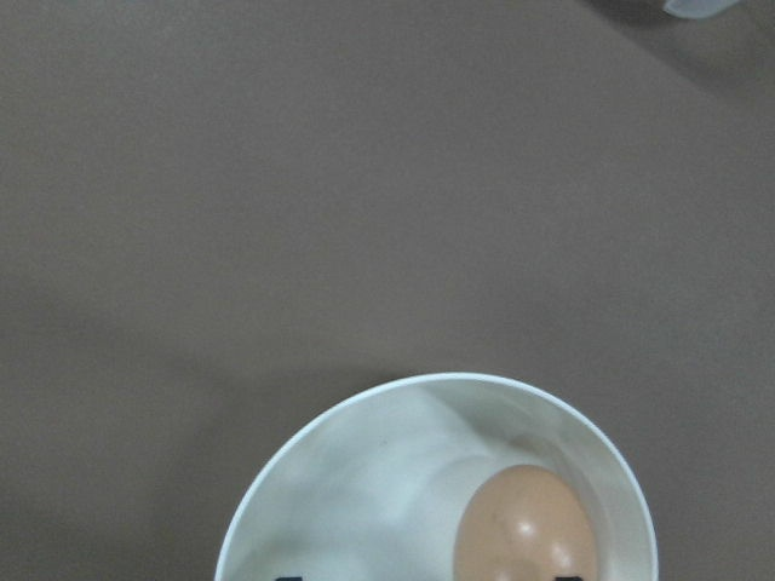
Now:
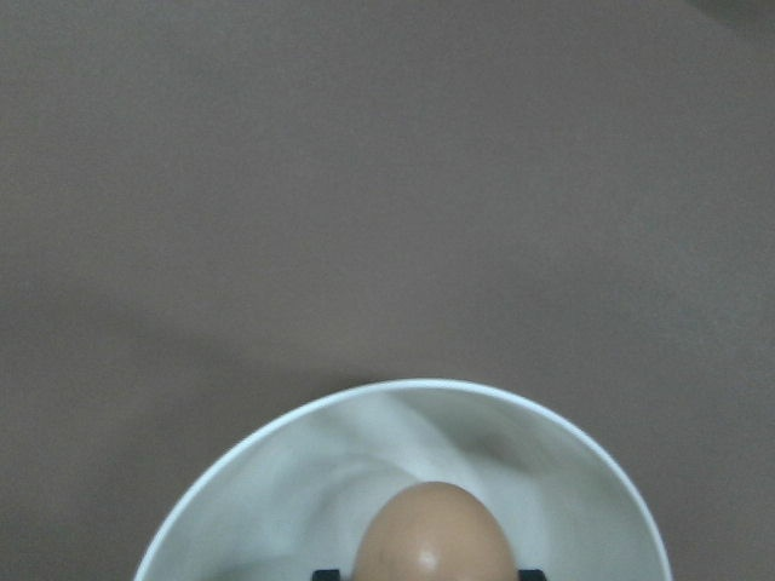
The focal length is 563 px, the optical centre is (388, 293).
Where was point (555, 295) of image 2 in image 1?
[564, 318]
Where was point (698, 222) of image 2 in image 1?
[686, 259]
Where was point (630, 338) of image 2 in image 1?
[627, 355]
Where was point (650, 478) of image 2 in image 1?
[643, 475]
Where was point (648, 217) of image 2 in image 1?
[644, 254]
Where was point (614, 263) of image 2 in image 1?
[615, 292]
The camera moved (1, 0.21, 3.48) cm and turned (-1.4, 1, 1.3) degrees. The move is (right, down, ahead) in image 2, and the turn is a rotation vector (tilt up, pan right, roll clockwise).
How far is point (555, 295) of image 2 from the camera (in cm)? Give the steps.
Match in image 1: (564, 318)
Lens distortion: small
Without the rotation = (564, 318) rotated by (1.4, -1, -1.3) degrees = (554, 300)
Shift in y = 300 − 295 = 5 px, too small to triangulate
Depth by eye ≈ 16.7 cm
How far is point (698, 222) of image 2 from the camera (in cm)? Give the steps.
Match in image 1: (686, 259)
Lens distortion: small
Without the rotation = (686, 259) rotated by (1.4, -1, -1.3) degrees = (673, 239)
Shift in x = 673 − 698 = -25 px
Pixels from centre = 673 − 388 = 285 px
Depth = (focal length × move right − pixels from centre × move ahead) / shift = (563 × 1 − 285 × 3.48) / (-25) = (563 − 991.8) / (-25) = -428.8 / (-25) = 17.2 cm
